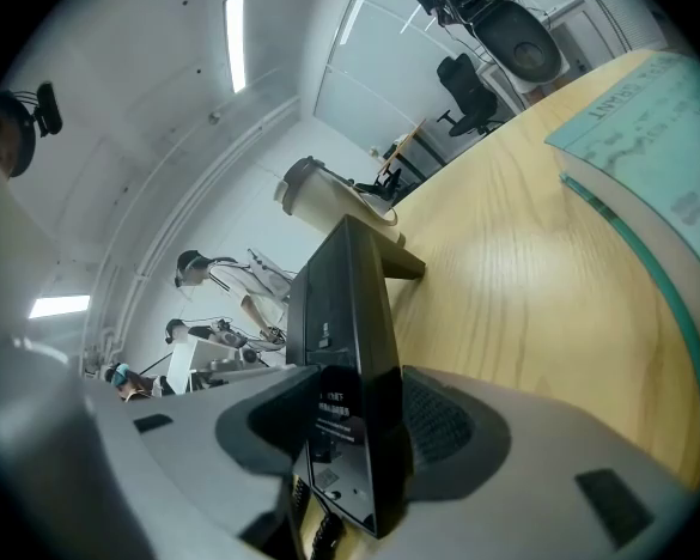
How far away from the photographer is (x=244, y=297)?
3.441ft

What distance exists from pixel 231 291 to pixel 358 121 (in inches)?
124.49

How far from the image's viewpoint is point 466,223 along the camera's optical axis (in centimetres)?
16.4

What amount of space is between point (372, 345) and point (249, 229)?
316.6cm

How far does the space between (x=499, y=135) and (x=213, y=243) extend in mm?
3377

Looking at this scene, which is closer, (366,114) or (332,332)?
(332,332)

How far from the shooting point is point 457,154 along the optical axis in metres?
2.058

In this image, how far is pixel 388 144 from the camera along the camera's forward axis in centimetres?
255.5

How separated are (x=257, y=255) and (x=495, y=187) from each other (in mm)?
1310

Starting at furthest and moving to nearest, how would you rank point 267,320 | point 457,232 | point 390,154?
point 390,154, point 267,320, point 457,232

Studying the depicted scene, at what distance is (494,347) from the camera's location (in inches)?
3.30

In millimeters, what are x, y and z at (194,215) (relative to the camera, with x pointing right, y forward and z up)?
(-2569, 2395, 1051)

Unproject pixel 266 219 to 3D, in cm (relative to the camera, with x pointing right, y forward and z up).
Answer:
(-136.4, 273.9, 98.0)

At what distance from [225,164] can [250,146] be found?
1.831ft

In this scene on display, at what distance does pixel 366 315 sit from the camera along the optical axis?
0.102 metres

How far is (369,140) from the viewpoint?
2685 millimetres

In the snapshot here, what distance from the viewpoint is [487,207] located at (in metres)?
0.145

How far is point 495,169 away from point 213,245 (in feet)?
11.030

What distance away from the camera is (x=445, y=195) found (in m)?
0.233

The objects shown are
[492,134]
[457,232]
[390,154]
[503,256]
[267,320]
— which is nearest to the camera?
[503,256]

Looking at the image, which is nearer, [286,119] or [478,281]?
[478,281]

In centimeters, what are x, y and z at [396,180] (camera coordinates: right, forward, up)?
(78.6, 281.6, 171.6)

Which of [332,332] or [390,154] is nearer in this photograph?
[332,332]
